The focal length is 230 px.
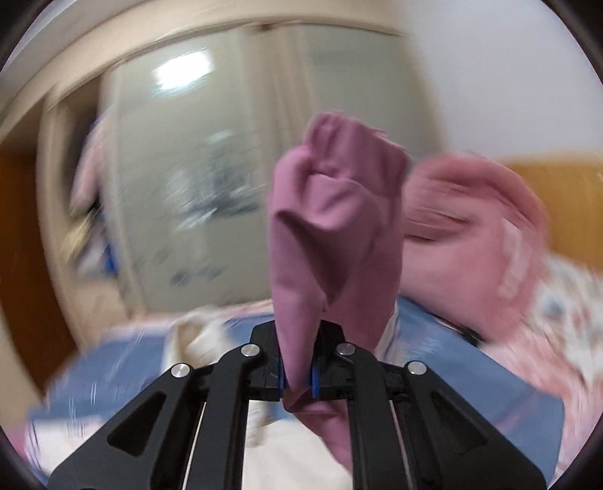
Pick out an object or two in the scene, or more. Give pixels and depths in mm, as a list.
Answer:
- rolled pink quilt (471, 233): 554 mm

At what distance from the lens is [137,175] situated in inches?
33.40

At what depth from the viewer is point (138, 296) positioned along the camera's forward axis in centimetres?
92.7

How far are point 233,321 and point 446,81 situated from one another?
1612 millimetres

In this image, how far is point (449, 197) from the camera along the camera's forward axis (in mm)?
593

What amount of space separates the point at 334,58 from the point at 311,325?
4.348ft

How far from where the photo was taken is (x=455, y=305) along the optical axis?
0.52 metres

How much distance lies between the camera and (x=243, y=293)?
3.381 feet

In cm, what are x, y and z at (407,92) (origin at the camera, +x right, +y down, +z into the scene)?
(63.1, -88.9, 101.9)

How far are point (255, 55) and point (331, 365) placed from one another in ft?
4.17

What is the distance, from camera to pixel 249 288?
1.03 metres

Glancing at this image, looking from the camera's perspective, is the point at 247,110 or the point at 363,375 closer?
the point at 363,375

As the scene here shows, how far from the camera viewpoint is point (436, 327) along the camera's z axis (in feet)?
1.70

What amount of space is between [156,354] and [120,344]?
26.3cm

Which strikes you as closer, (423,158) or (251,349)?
(251,349)

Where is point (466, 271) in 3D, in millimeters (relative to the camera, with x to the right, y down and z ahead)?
(454, 69, 508)

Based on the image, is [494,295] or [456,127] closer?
[494,295]

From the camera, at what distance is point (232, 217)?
0.97 m
